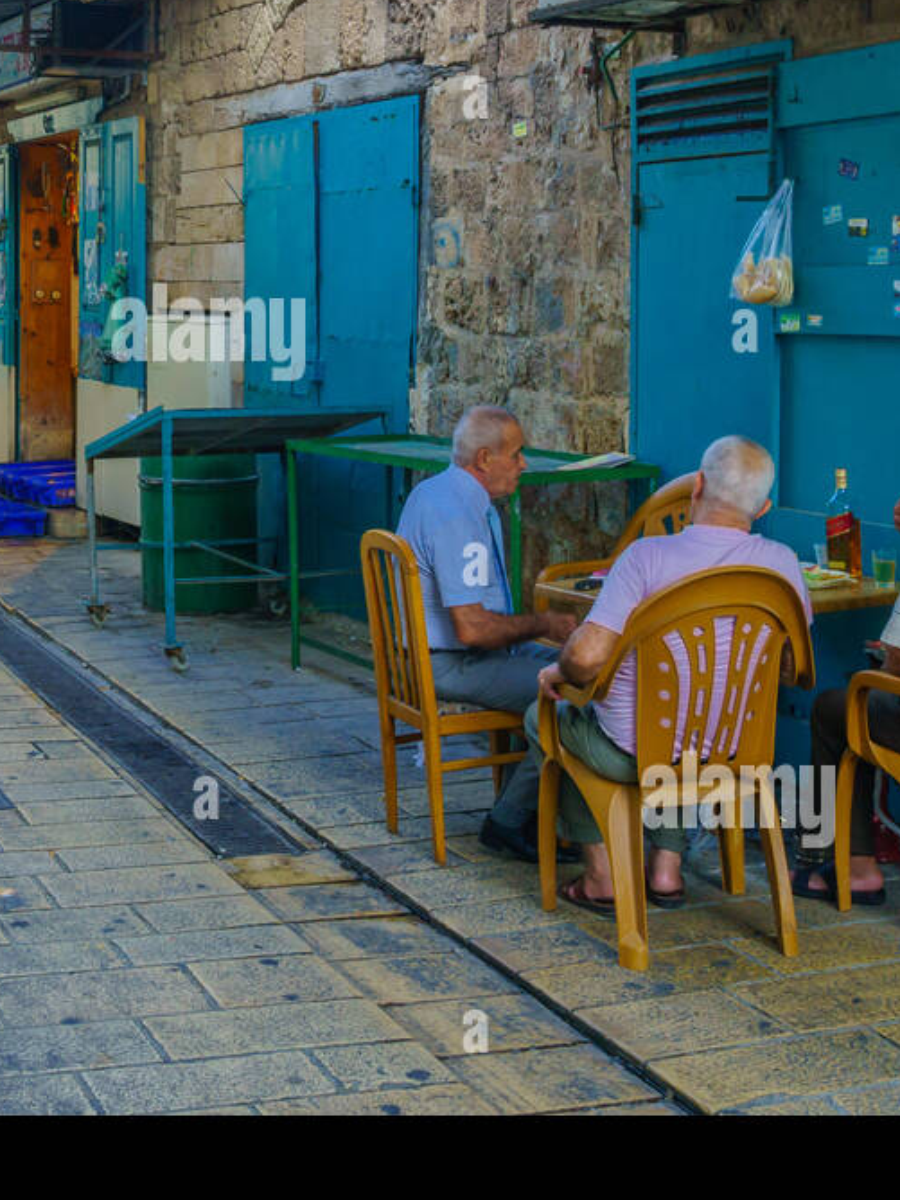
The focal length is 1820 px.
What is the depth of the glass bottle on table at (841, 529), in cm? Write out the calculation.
Edges: (841, 467), (844, 573)
Real size ≈ 31.2 cm
Apparent size = √((844 - 841)² + (573 - 467)²) = 106 px
Distance = focal length × real size / apparent size = 1820 × 31.2 / 106 = 535.7 cm
